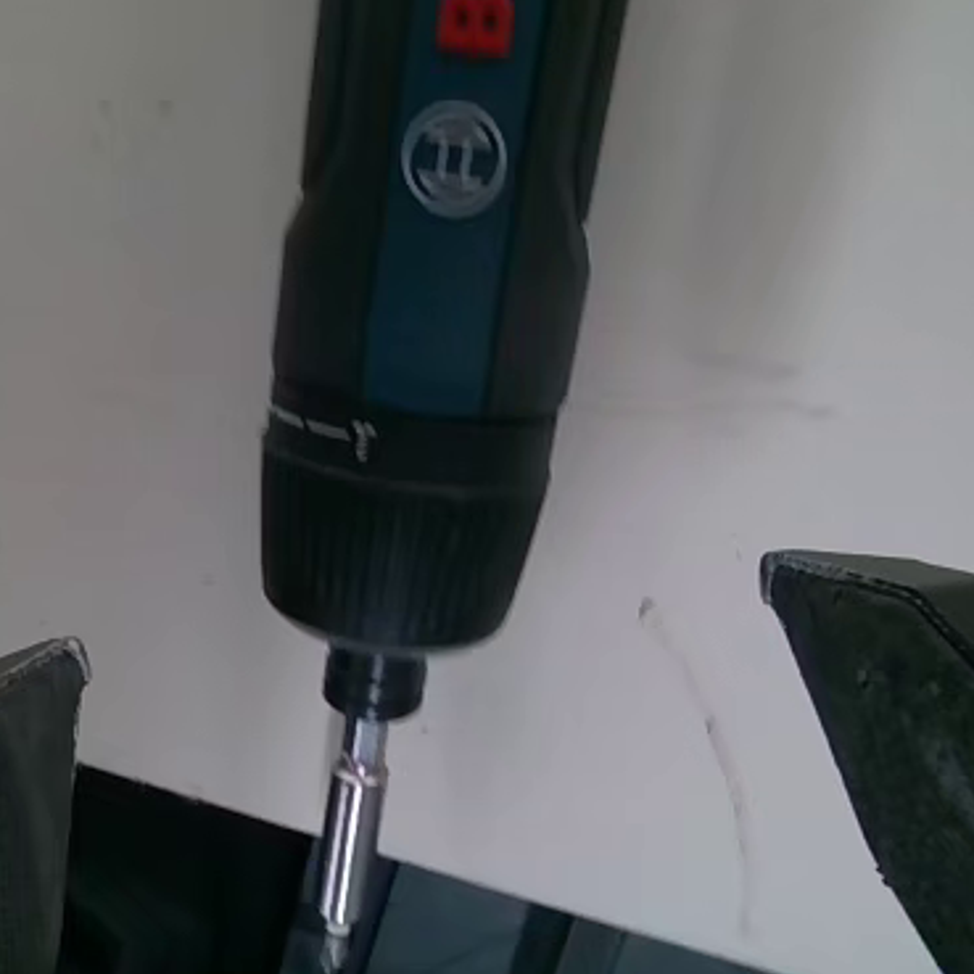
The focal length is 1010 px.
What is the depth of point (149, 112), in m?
0.15
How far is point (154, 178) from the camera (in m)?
0.15
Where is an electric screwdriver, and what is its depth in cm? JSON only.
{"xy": [465, 43], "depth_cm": 11.1}
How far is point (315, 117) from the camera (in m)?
0.12
